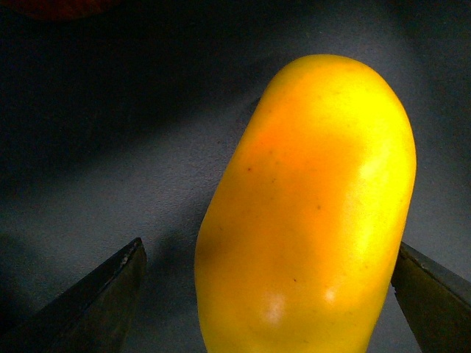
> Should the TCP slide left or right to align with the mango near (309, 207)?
Right.
